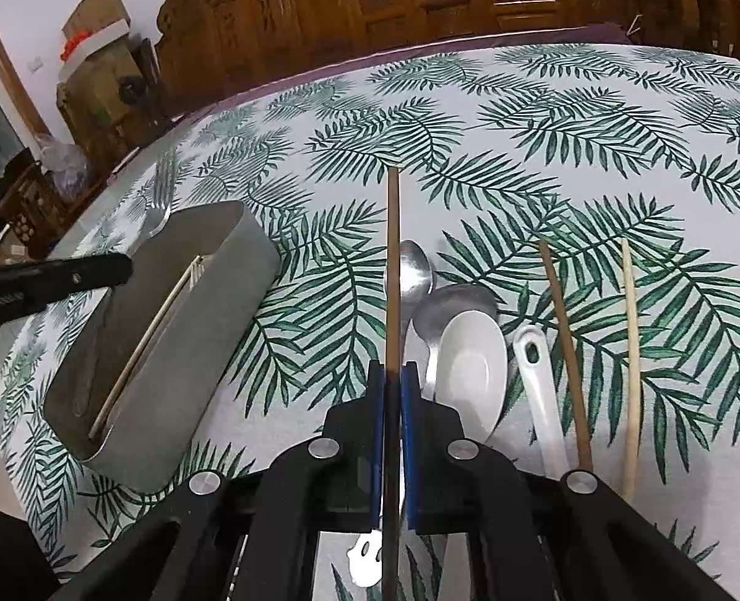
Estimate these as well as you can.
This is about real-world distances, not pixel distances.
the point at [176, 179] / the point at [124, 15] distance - 194 cm
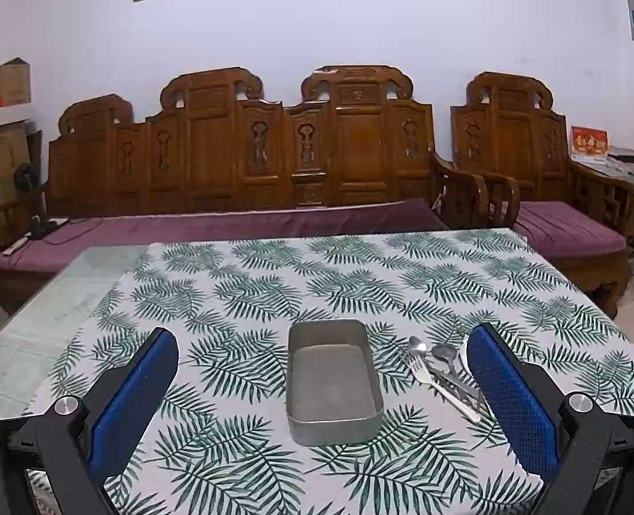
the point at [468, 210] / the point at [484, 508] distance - 102 cm
